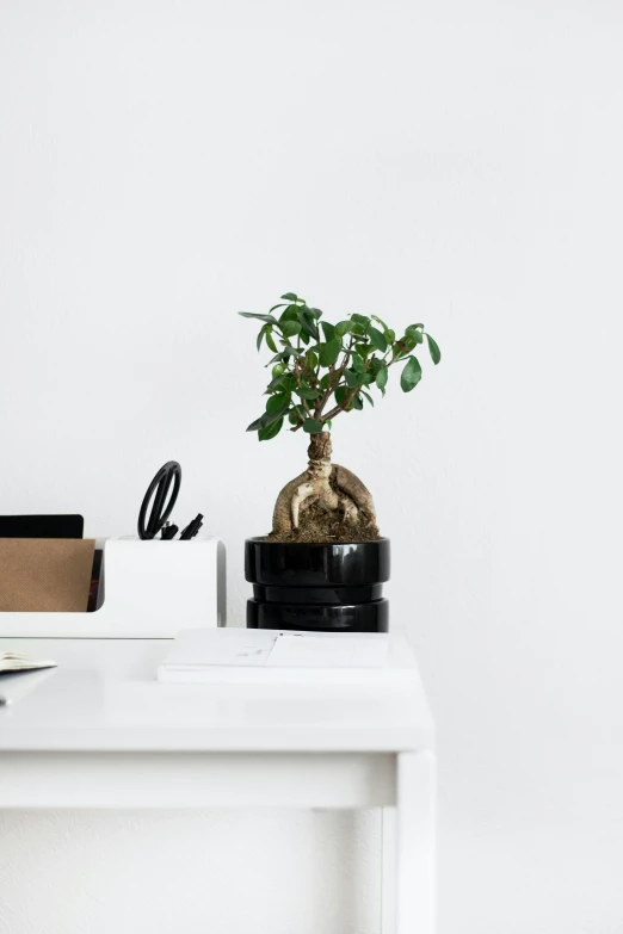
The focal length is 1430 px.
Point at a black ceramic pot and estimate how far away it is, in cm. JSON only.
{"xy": [318, 586], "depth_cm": 163.4}
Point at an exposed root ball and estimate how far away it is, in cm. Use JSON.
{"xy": [324, 502], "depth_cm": 171.0}
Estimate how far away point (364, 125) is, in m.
1.960
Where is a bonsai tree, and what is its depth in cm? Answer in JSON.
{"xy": [319, 400], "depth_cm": 170.5}
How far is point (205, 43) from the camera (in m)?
1.960
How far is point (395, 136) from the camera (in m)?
1.958
